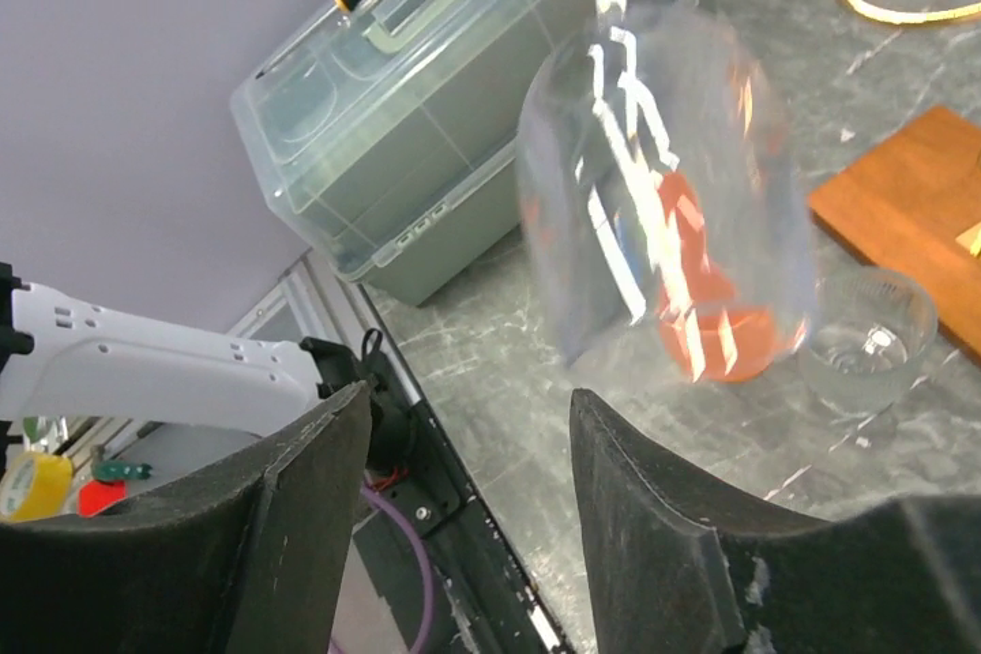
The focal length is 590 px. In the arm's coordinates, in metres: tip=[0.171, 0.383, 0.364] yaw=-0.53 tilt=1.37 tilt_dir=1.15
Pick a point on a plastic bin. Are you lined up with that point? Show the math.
Plastic bin: pixel (376, 109)
Spot straight below the gripper: (711, 547)
Offset right in the picture ≈ -0.161 m
Offset up in the picture ≈ 0.302 m
Picture right, in the arm's axes = (cos(yaw), sin(yaw)) = (cos(-0.53), sin(-0.53)) = (0.863, -0.506)
Picture up, in the arm's axes = (-sin(yaw), cos(yaw)) = (0.506, 0.863)
Move = offset right × picture right + offset up × picture up = -0.161 × (0.863, -0.506) + 0.302 × (0.506, 0.863) = (0.014, 0.342) m
Goal = tip + move = (0.171, 0.383) + (0.014, 0.342) = (0.185, 0.725) m
Distance to move = √(0.014² + 0.342²) = 0.342 m
Lined up (within 0.02 m)? 0.342 ≥ 0.02, so no
